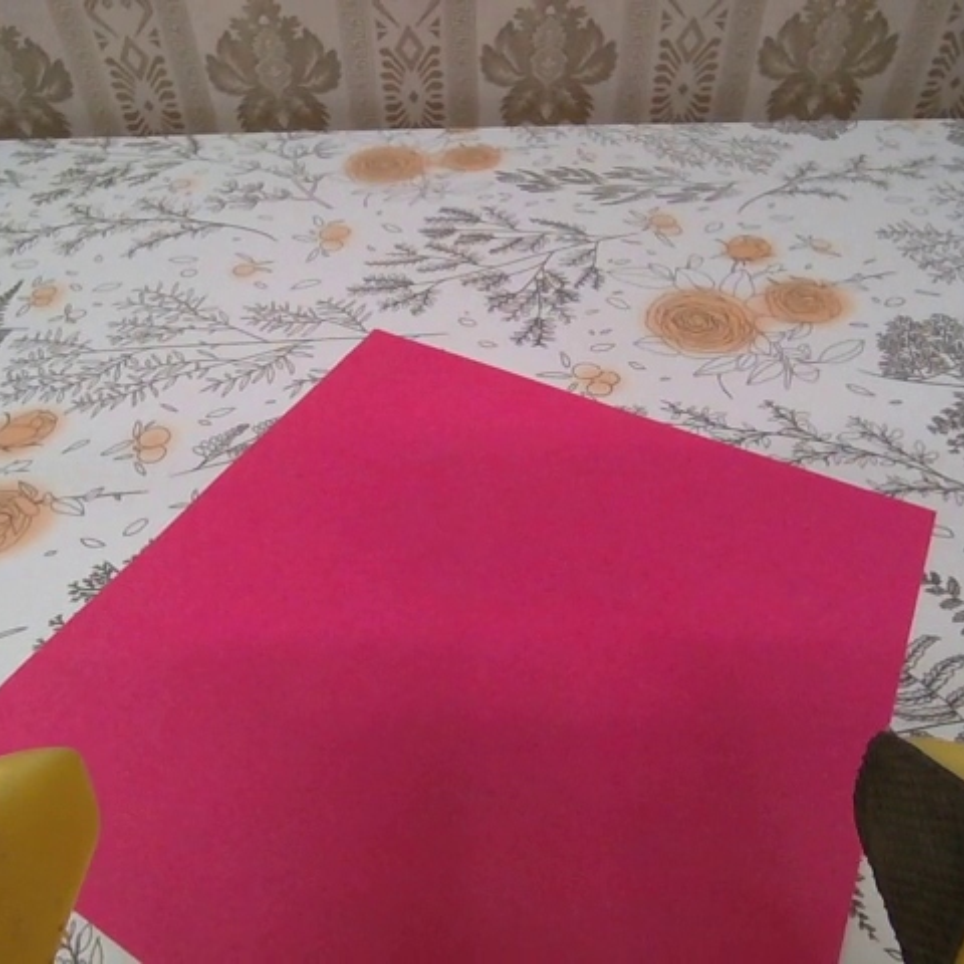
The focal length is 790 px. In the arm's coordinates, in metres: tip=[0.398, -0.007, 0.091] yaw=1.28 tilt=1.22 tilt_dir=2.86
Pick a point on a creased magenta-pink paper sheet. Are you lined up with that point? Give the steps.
Creased magenta-pink paper sheet: pixel (503, 667)
Spot straight below the gripper: (493, 954)
Gap right in the image ≈ 0.004 m
Gap up in the image ≈ 0.062 m
Image right, in the arm's axes = (cos(yaw), sin(yaw)) = (cos(1.28), sin(1.28)) = (0.287, 0.958)
Image up, in the arm's axes = (-sin(yaw), cos(yaw)) = (-0.958, 0.287)
Move = gap right × image right + gap up × image up = 0.004 × (0.287, 0.958) + 0.062 × (-0.958, 0.287) = (-0.058, 0.022) m
Goal = tip + move = (0.398, -0.007) + (-0.058, 0.022) = (0.340, 0.015) m
Length of the move = √((-0.058)² + 0.022²) = 0.062 m
Lined up (within 0.02 m)? 0.062 ≥ 0.02, so no
